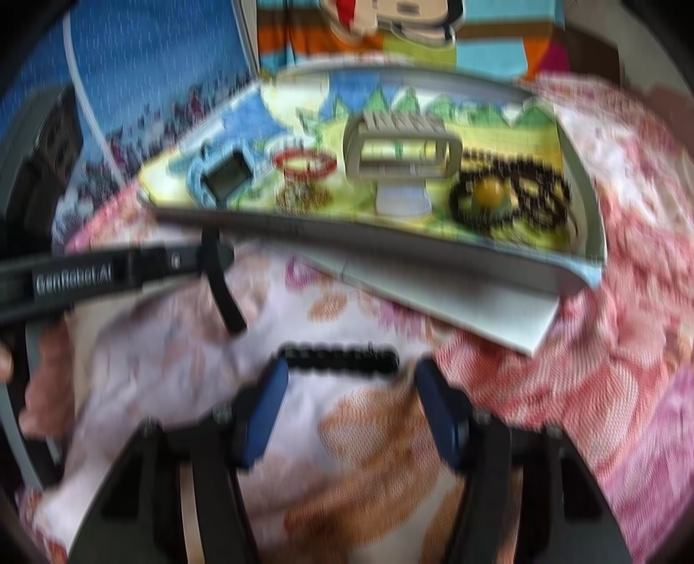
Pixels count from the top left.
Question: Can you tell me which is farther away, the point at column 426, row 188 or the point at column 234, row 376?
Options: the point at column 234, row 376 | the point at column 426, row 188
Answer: the point at column 426, row 188

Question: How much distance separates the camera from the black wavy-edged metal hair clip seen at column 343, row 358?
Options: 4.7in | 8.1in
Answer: 4.7in

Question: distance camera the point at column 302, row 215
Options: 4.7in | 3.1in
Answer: 4.7in

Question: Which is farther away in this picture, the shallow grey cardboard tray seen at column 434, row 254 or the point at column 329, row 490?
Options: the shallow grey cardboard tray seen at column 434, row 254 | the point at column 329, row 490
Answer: the shallow grey cardboard tray seen at column 434, row 254

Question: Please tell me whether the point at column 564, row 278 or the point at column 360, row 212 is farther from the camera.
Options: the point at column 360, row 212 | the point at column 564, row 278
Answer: the point at column 360, row 212

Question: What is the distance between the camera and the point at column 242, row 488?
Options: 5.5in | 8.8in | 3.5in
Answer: 3.5in

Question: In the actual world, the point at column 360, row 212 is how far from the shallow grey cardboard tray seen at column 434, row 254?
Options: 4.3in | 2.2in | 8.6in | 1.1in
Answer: 2.2in

